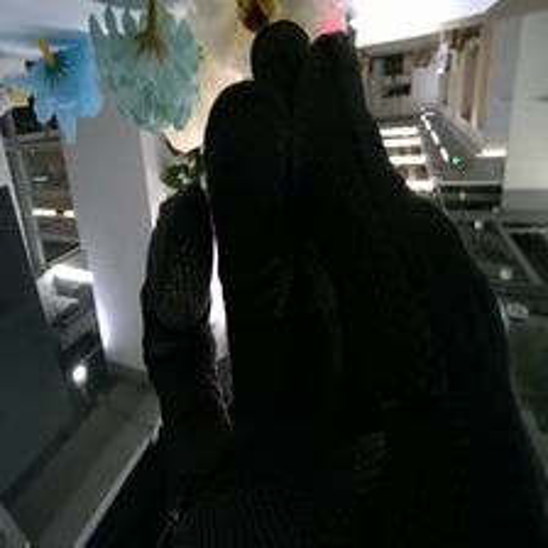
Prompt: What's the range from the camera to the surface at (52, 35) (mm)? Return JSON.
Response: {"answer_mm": 150}

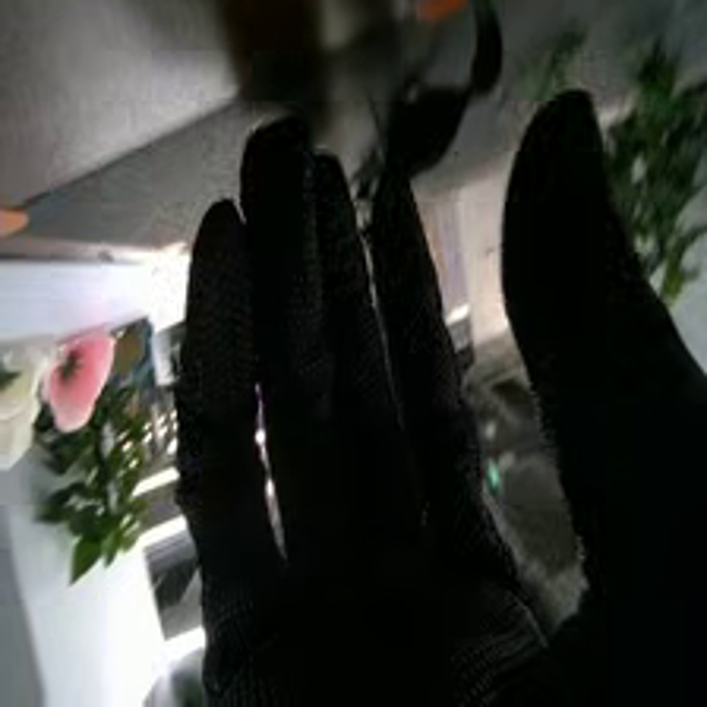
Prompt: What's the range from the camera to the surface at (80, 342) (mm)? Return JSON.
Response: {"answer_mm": 265}

